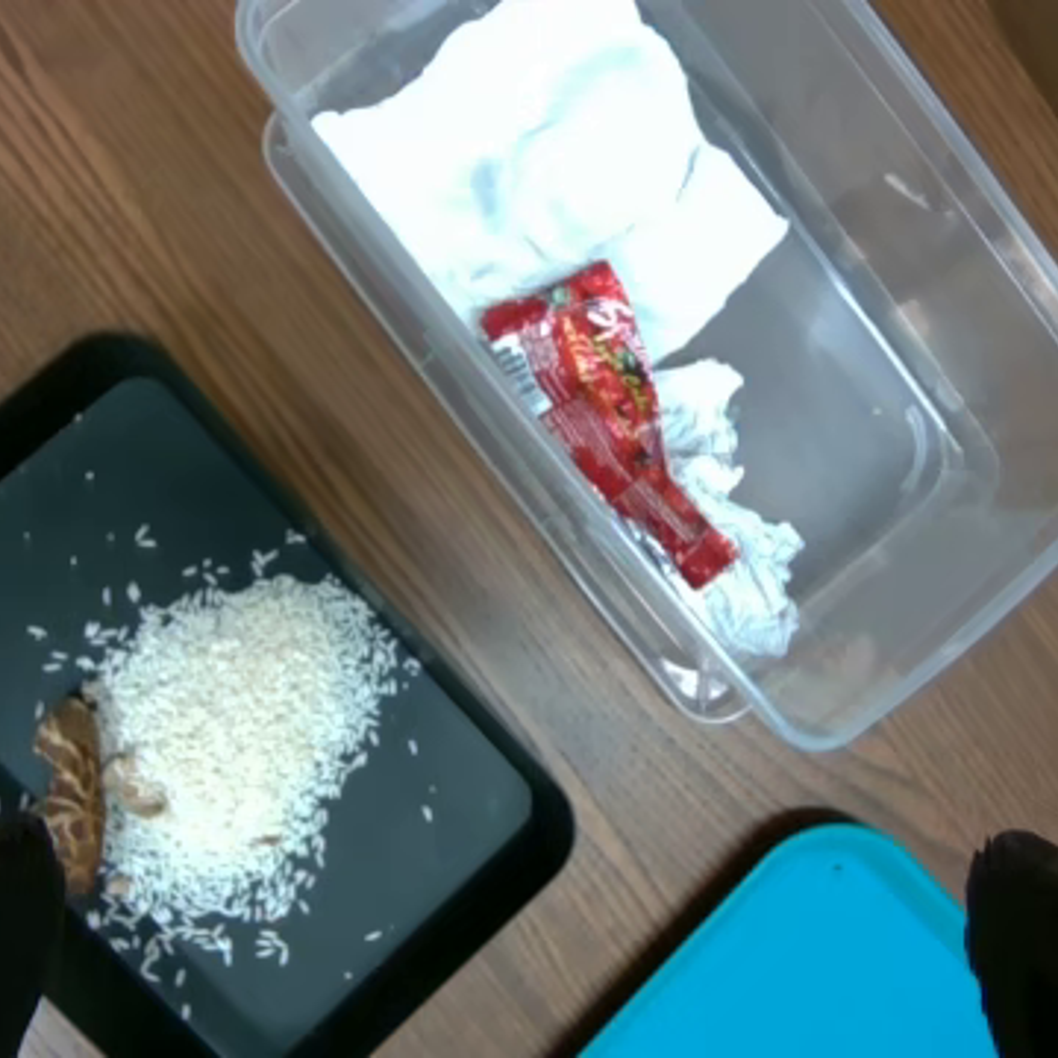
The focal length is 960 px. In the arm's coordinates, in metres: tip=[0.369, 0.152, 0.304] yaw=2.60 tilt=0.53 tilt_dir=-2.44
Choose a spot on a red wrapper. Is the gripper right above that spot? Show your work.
Red wrapper: at (565, 336)
Where the gripper would land: (384, 642)
Gap right in the picture ~ 0.068 m
Gap up in the picture ~ 0.122 m
Picture right, in the arm's axes = (cos(yaw), sin(yaw)) = (cos(2.60), sin(2.60)) = (-0.857, 0.516)
Picture up, in the arm's axes = (-sin(yaw), cos(yaw)) = (-0.516, -0.857)
Move = gap right * picture right + gap up * picture up = 0.068 * (-0.857, 0.516) + 0.122 * (-0.516, -0.857) = (-0.121, -0.069) m
Goal = tip + move = (0.369, 0.152) + (-0.121, -0.069) = (0.248, 0.083) m
Distance to move = sqrt((-0.121)**2 + (-0.069)**2) = 0.139 m
Lined up (within 0.02 m)? 0.139 >= 0.02, so no
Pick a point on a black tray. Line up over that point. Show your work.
Black tray: at (101, 456)
Where the gripper would land: (384, 642)
Gap right in the picture ~ -0.114 m
Gap up in the picture ~ 0.075 m
Picture right, in the arm's axes = (cos(yaw), sin(yaw)) = (cos(2.60), sin(2.60)) = (-0.857, 0.516)
Picture up, in the arm's axes = (-sin(yaw), cos(yaw)) = (-0.516, -0.857)
Move = gap right * picture right + gap up * picture up = -0.114 * (-0.857, 0.516) + 0.075 * (-0.516, -0.857) = (0.059, -0.123) m
Goal = tip + move = (0.369, 0.152) + (0.059, -0.123) = (0.428, 0.029) m
Distance to move = sqrt(0.059**2 + (-0.123)**2) = 0.136 m
Lined up already (within 0.02 m)? 0.136 >= 0.02, so no
